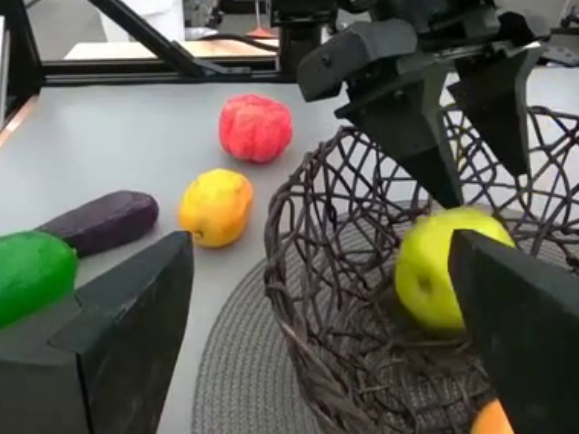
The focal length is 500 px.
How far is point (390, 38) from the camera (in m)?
0.221
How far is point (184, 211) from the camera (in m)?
0.387
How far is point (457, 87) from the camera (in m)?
0.324
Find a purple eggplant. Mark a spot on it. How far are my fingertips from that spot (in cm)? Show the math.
Where the fingertips would meet: at (320, 247), depth ≈ 10.9 cm
Purple eggplant: at (112, 220), depth ≈ 39.1 cm
Forward = object depth − fingertip depth = 39.1 − 10.9 = 28.2 cm
Right of the fingertips ≈ -13.7 cm
Down from the fingertips ≈ 2.7 cm
Total distance = √(forward² + right² + down²) = √(28.2² + (-13.7)² + 2.7²) = 31.5 cm
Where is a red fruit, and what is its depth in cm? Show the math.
Position in the image: (255, 116)
Edge pixels: (219, 129), (292, 129)
Size in pixels = 292 − 219 = 73 px
Physical size ≈ 7.2 cm
Depth = focal length × physical size / size in pixels = 500 × 7.2 / 73 = 49.3 cm
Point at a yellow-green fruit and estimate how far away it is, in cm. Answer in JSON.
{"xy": [425, 289], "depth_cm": 29.1}
